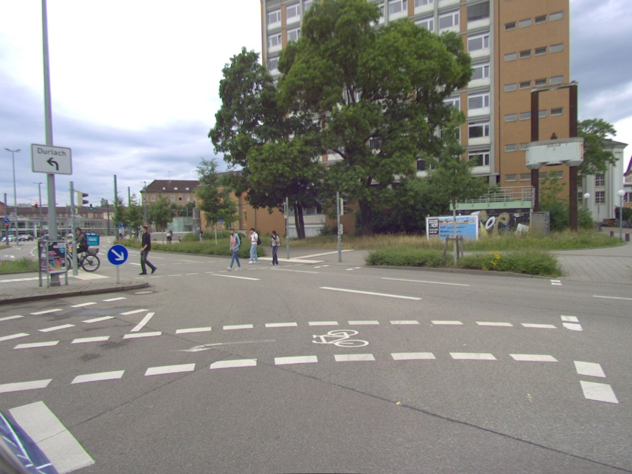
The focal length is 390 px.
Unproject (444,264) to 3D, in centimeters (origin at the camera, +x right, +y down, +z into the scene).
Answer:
(517, 109, 1571)

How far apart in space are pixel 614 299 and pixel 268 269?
1321 cm

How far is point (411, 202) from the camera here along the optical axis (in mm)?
28042

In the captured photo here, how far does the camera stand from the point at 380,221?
41294 millimetres

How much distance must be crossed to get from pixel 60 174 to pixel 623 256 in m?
22.0

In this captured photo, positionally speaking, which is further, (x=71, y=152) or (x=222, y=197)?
(x=222, y=197)

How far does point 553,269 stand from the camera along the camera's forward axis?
42.5 feet

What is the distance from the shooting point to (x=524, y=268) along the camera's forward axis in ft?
43.7

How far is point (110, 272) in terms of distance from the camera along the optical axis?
17.3 meters

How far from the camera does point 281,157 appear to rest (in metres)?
28.0

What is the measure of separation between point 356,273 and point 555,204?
24892mm

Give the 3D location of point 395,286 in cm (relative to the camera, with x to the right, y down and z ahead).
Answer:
(239, 144, 1180)

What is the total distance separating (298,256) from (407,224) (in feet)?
44.4

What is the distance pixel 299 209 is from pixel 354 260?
15.1m

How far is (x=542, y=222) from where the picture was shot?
915 inches

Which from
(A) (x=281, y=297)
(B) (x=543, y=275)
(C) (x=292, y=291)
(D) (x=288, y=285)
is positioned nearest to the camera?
(A) (x=281, y=297)

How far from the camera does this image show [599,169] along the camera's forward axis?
216 feet

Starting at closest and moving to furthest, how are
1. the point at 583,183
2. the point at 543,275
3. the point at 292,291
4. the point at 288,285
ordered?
the point at 292,291 < the point at 288,285 < the point at 543,275 < the point at 583,183

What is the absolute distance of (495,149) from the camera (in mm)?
48901

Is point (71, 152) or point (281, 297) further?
point (71, 152)

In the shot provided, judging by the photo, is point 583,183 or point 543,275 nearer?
point 543,275

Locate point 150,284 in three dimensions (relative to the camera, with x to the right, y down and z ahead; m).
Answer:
(-5.21, 1.47, 12.58)

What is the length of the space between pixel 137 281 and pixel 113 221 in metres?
57.1
